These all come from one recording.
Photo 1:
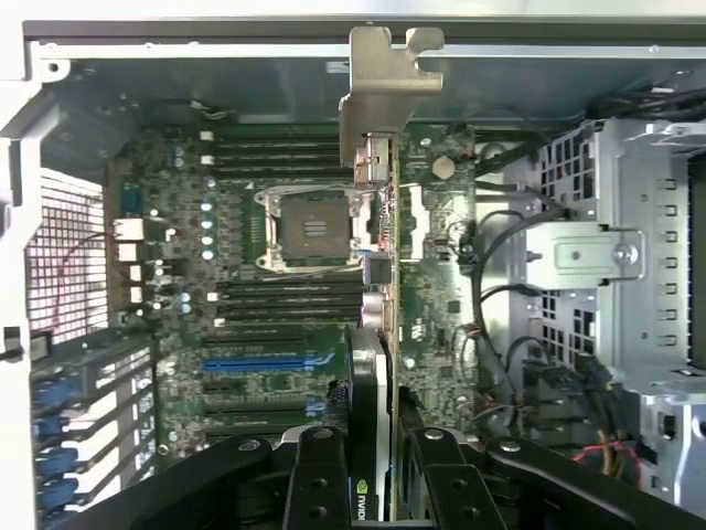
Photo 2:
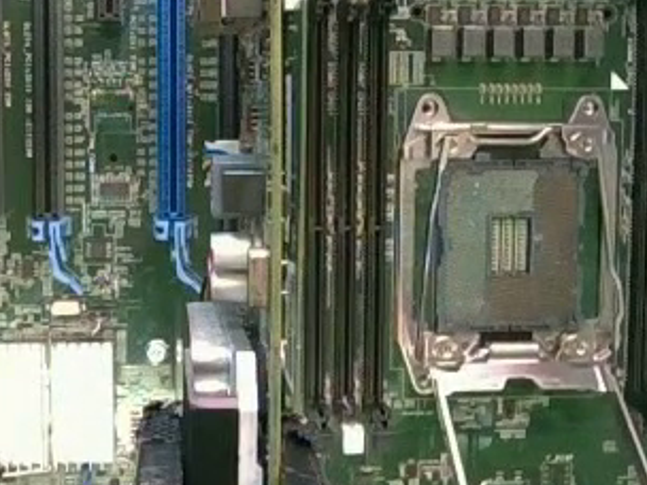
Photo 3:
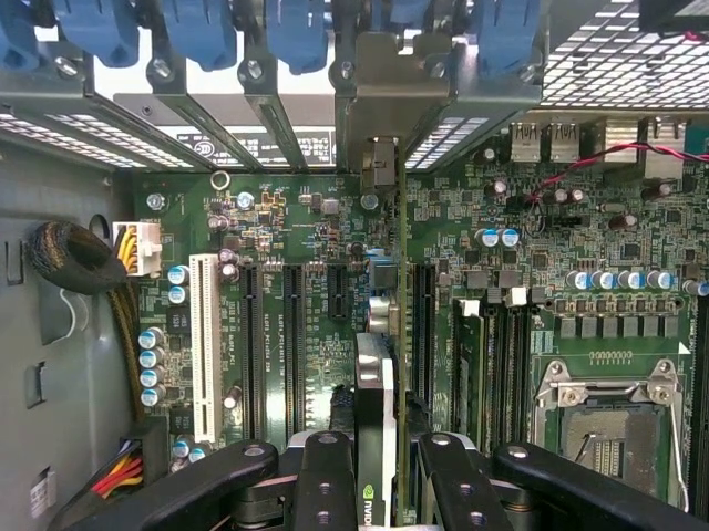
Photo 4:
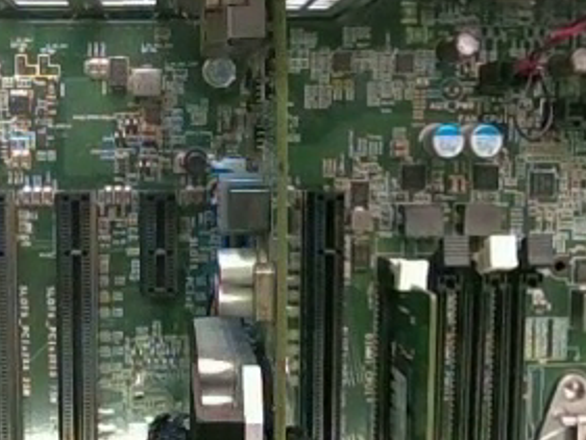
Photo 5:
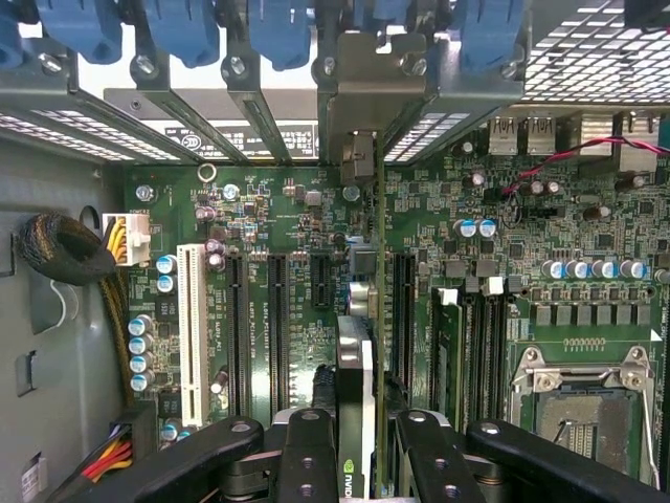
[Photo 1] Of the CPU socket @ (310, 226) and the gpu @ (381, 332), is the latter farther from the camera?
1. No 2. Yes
1

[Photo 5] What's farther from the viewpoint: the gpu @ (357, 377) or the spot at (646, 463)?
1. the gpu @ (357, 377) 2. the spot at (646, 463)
2

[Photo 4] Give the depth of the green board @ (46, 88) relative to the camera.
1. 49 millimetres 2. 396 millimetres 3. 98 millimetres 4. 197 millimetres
4

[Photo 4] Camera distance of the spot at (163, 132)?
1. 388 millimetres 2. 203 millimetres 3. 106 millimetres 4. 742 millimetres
2

